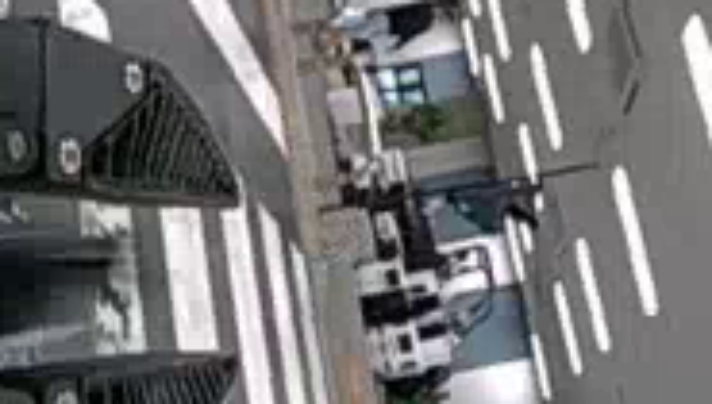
Point (x=371, y=248) is more remote from the camera than point (x=710, y=78) by 8.5 feet.
Point (x=417, y=125) is more remote from the camera than point (x=567, y=94) by 10.8 feet.
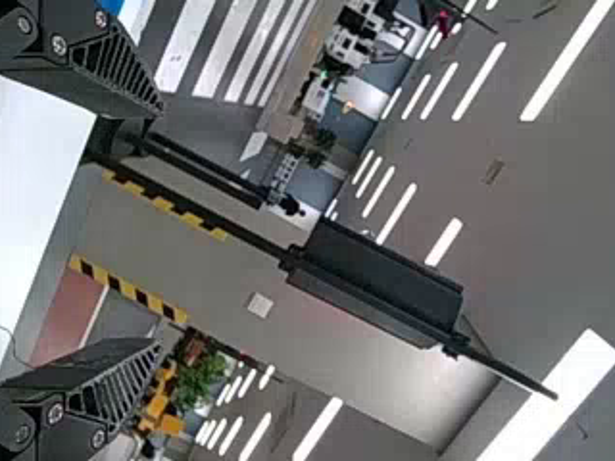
Point (x=164, y=72) is more remote from the camera than point (x=589, y=365) by 1.2 feet.
Point (x=512, y=89) is more remote from the camera than point (x=279, y=235) by 7.0 feet.
